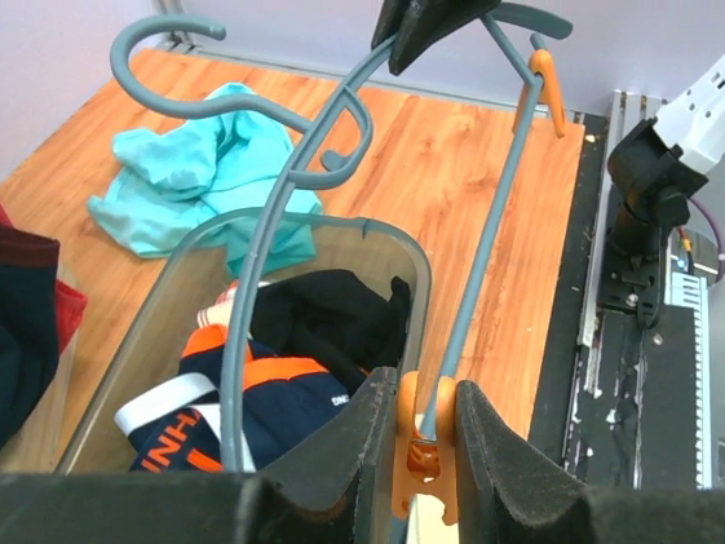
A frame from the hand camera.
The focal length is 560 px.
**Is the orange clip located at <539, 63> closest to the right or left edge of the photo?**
right

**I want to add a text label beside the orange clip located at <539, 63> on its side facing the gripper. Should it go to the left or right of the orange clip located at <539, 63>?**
left

